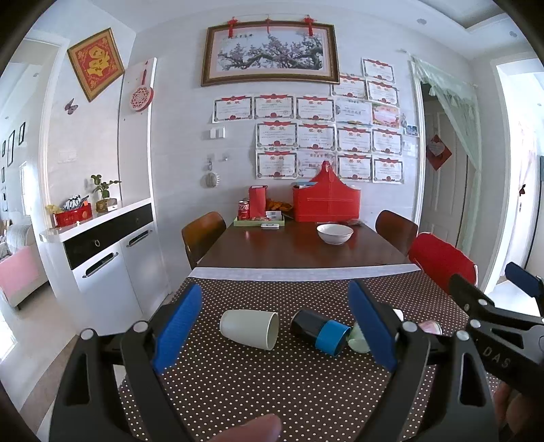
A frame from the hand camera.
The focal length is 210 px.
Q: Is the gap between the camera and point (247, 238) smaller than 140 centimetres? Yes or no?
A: Yes.
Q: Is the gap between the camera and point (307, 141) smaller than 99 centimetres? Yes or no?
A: No.
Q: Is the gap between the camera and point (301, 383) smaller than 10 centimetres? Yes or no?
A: No.
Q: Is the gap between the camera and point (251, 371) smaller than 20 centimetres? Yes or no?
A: No.
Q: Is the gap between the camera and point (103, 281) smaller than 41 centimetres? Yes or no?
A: No.
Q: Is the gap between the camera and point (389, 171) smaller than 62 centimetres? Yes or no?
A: No.
